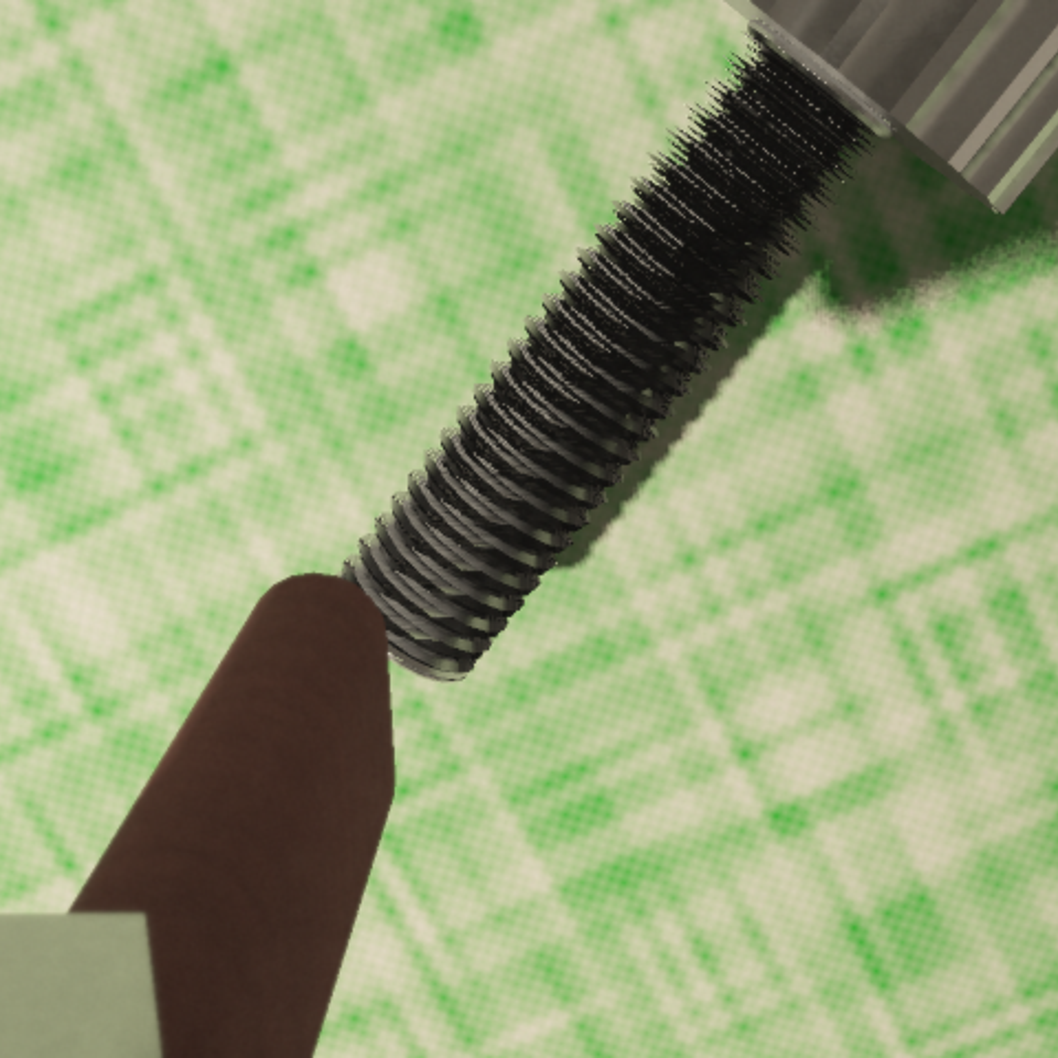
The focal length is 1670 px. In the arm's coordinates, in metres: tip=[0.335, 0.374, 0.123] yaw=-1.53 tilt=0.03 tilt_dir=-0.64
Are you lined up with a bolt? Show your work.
Bolt: pixel (695, 278)
Where the gripper would land: (722, 412)
Error right in the picture ≈ -0.005 m
Error up in the picture ≈ 0.022 m
Picture right, in the arm's axes = (cos(yaw), sin(yaw)) = (cos(-1.53), sin(-1.53)) = (0.041, -0.999)
Picture up, in the arm's axes = (-sin(yaw), cos(yaw)) = (0.999, 0.041)
Move = error right × picture right + error up × picture up = -0.005 × (0.041, -0.999) + 0.022 × (0.999, 0.041) = (0.022, 0.006) m
New position = tip + move = (0.335, 0.374) + (0.022, 0.006) = (0.357, 0.380) m
Length of the move = √(0.022² + 0.006²) = 0.023 m
Lined up (within 0.02 m)? 0.023 ≥ 0.02, so no
